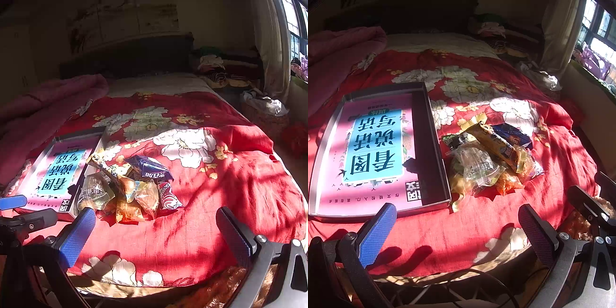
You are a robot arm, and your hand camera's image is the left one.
<question>Judge whether the spot at 158,189 lies more than 4.6 inches away from the camera. (yes/no)</question>
<answer>Yes.</answer>
<question>how far apart the pink blanket at 40,104 and the spot at 183,97
Round it. Tell me briefly.</question>
<answer>34 inches or so.</answer>
<question>What's the length of the vector from the spot at 172,58 to the spot at 203,186? Round it. Tell me briefly.</question>
<answer>Roughly 84 inches.</answer>
<question>Find the distance between the pink blanket at 40,104 and the camera. Round it. Tell me briefly.</question>
<answer>It's roughly 26 inches from the lens.</answer>
